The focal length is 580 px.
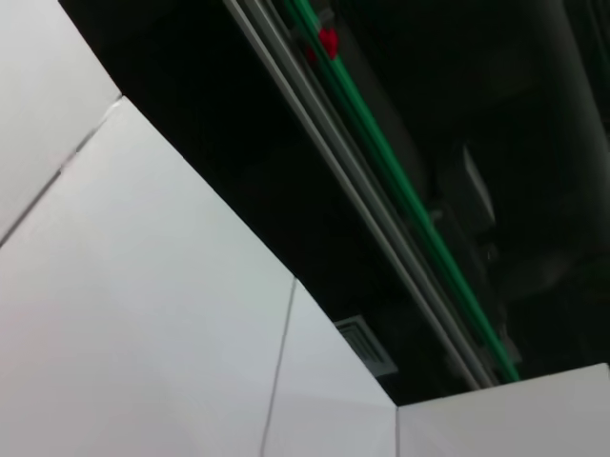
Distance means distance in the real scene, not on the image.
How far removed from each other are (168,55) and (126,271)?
62.56 inches

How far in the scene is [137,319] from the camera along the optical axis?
27.75 inches

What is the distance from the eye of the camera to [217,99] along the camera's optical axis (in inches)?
87.95

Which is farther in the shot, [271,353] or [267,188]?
[267,188]

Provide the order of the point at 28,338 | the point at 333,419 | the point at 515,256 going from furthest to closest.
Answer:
the point at 515,256
the point at 333,419
the point at 28,338

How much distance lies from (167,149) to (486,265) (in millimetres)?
2725

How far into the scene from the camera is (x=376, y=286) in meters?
2.94

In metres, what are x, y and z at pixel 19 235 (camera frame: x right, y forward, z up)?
(-0.290, 0.610, -0.005)

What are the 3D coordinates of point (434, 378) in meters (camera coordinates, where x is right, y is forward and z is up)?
(0.803, 3.462, -0.876)

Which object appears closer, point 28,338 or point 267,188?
point 28,338

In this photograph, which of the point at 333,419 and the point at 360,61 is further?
the point at 360,61

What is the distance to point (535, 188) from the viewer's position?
115.15 inches

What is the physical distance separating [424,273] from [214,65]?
1.46 m

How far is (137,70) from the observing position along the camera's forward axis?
216.9 cm

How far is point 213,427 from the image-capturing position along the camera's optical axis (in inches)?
29.20

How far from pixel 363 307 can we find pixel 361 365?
6.310ft

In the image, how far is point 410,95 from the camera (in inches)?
104.10

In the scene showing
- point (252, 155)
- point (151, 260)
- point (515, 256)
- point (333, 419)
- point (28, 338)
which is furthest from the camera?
point (515, 256)

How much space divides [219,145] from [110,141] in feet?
5.32

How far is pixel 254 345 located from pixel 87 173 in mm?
352

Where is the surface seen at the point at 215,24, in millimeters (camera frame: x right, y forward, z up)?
(-289, 2044, 726)

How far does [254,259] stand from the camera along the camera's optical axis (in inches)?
38.01

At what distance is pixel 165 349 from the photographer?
2.377ft
